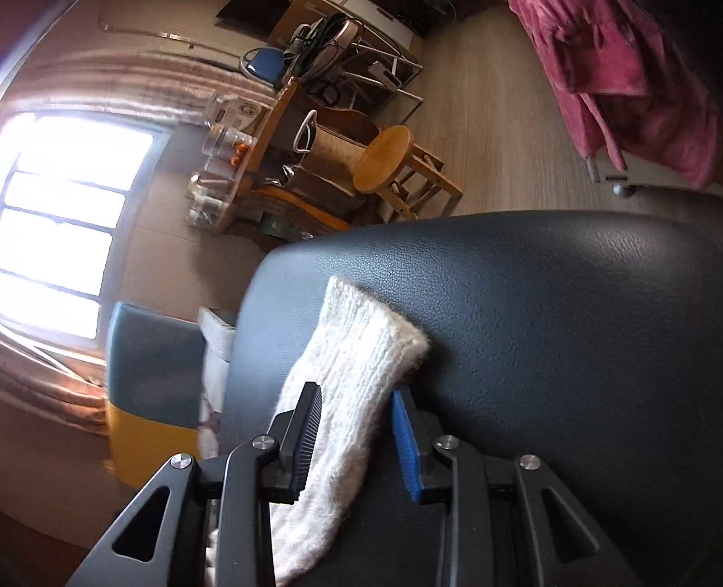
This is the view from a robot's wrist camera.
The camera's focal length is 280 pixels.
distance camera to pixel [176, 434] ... 30.2 inches
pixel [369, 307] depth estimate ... 5.9 inches
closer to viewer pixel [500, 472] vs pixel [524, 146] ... Pixel [500, 472]
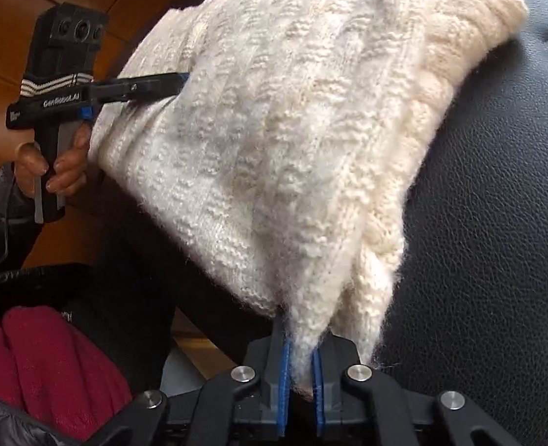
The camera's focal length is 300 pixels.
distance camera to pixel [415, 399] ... 2.4 inches
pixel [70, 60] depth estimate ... 7.2 inches
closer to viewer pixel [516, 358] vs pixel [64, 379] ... Pixel [516, 358]
